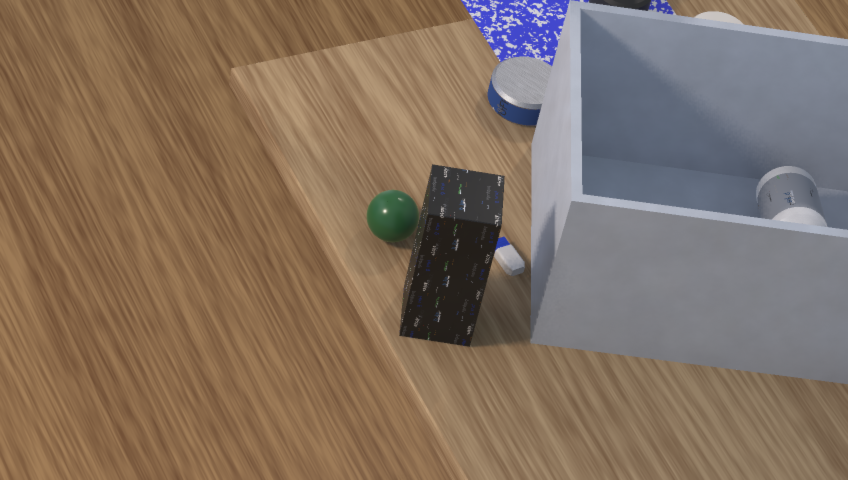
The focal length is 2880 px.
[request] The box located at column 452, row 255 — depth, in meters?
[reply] 2.93m.
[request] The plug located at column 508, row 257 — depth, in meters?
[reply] 3.11m.
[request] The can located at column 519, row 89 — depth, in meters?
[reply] 3.26m.
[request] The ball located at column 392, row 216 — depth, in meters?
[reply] 3.07m.
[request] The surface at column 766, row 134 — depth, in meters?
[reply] 3.21m.
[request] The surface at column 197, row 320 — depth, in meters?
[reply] 3.84m.
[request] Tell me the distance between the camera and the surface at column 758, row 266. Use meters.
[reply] 2.95m.
